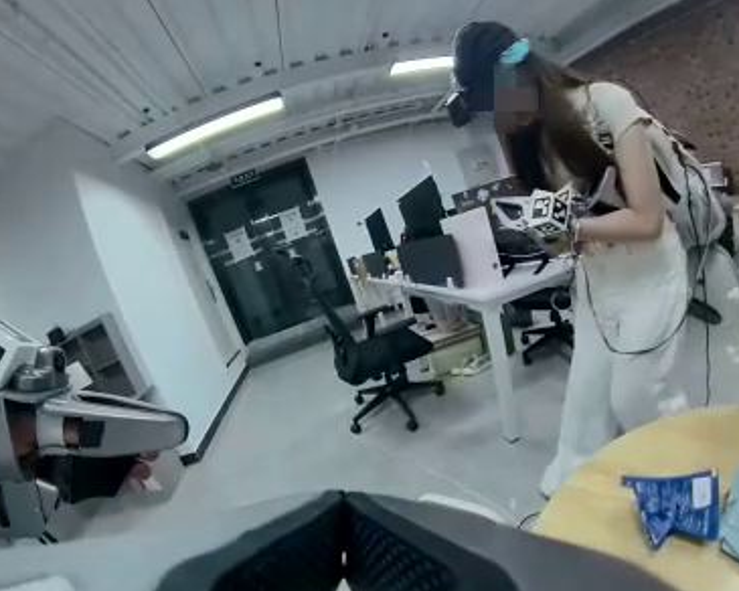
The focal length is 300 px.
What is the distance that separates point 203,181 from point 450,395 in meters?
3.908

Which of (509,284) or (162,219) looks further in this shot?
(162,219)

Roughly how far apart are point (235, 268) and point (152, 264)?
183.9cm

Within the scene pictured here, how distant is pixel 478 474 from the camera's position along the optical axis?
46.70 inches

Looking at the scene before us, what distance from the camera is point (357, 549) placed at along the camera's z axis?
8.1 centimetres

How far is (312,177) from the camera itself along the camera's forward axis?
14.051 feet

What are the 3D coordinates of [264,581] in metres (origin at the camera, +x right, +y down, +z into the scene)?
(-0.026, 0.072, 0.054)

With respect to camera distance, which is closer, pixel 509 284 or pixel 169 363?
pixel 509 284

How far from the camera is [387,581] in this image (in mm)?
66

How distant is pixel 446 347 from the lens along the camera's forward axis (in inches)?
86.31

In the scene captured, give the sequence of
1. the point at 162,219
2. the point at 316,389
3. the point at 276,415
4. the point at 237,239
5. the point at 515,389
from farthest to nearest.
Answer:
1. the point at 237,239
2. the point at 162,219
3. the point at 316,389
4. the point at 276,415
5. the point at 515,389

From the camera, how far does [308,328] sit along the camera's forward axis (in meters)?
4.444

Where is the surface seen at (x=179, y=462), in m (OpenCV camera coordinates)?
(-1.421, 1.220, 1.803)

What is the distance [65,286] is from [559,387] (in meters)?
3.339

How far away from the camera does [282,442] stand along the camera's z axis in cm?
191.9

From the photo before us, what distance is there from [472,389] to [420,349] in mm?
509

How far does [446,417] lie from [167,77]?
3.172 metres

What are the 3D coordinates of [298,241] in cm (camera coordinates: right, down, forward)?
(-102.7, -80.2, 441.9)

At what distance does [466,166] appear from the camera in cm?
465.2

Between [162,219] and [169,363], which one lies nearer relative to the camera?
[169,363]

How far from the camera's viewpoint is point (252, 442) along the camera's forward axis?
79.58 inches

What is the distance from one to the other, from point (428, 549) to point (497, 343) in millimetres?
1298

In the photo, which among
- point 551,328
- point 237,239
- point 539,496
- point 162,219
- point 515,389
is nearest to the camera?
point 539,496
